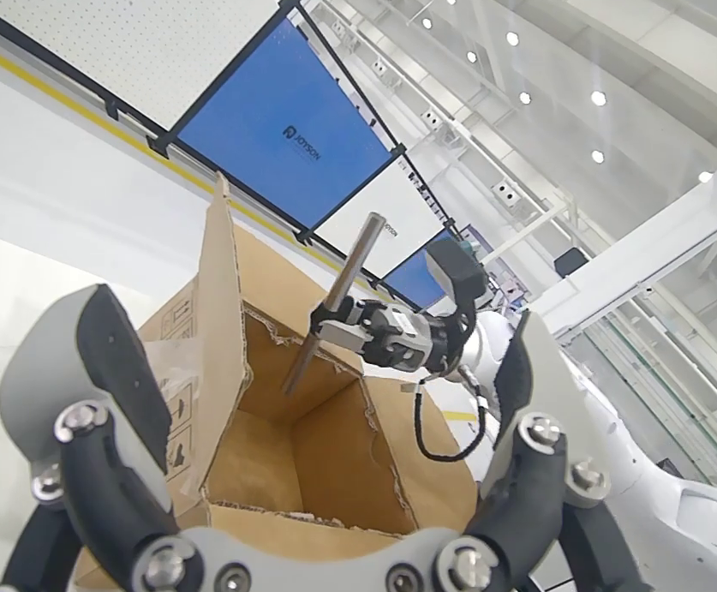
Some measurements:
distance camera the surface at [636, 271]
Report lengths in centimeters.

660.9cm.

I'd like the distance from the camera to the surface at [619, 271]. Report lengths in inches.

264.7in.

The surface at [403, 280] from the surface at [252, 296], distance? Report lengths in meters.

4.373m.

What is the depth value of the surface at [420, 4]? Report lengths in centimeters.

843.4cm.

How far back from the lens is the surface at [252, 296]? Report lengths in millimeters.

473mm.

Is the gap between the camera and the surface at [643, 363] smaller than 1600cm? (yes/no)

Yes.

